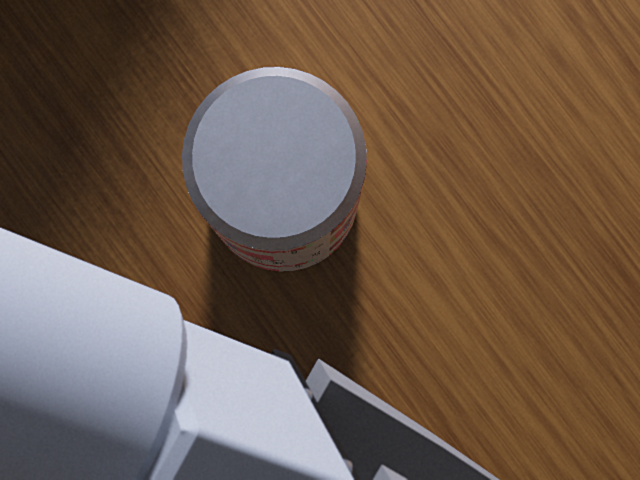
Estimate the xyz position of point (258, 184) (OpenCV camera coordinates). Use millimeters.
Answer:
(-22, -20, 469)

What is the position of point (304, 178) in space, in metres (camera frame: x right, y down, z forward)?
(-0.005, -0.022, 0.469)

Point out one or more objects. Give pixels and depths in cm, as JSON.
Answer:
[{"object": "can", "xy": [276, 167], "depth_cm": 46.9}]

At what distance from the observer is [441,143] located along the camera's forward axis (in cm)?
59.3

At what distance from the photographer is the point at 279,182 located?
469mm

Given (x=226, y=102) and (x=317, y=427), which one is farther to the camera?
(x=226, y=102)

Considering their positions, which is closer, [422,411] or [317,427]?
[317,427]

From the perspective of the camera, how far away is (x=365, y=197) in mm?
591

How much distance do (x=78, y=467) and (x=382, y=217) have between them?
0.340 meters

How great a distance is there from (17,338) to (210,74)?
1.162 ft

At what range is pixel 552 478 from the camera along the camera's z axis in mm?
580

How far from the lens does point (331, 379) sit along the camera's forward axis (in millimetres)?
326

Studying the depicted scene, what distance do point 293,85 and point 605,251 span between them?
18.9 cm

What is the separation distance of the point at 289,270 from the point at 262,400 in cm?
28.6

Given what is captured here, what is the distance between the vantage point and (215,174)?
46.9 centimetres

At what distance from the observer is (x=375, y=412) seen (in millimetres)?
332

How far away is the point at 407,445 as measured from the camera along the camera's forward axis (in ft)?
1.111

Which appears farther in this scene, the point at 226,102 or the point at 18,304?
the point at 226,102
